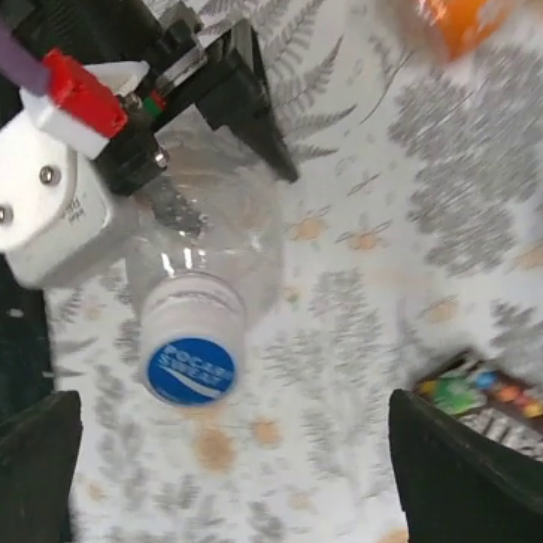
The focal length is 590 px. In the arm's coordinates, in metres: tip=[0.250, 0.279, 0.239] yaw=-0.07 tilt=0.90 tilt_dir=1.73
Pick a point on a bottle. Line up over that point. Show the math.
Bottle: pixel (203, 257)
Where the gripper would land: (338, 361)
Offset right in the image ~ -0.019 m
Offset up in the image ~ 0.042 m
Image right, in the arm's axes = (cos(yaw), sin(yaw)) = (cos(-0.07), sin(-0.07)) = (0.998, -0.070)
Image up, in the arm's axes = (-sin(yaw), cos(yaw)) = (0.070, 0.998)
Move = offset right * image right + offset up * image up = -0.019 * (0.998, -0.070) + 0.042 * (0.070, 0.998) = (-0.016, 0.043) m
New position = tip + move = (0.250, 0.279) + (-0.016, 0.043) = (0.234, 0.322) m
Length of the move = sqrt((-0.016)**2 + 0.043**2) = 0.046 m
Lined up already (within 0.02 m)? 0.046 >= 0.02, so no
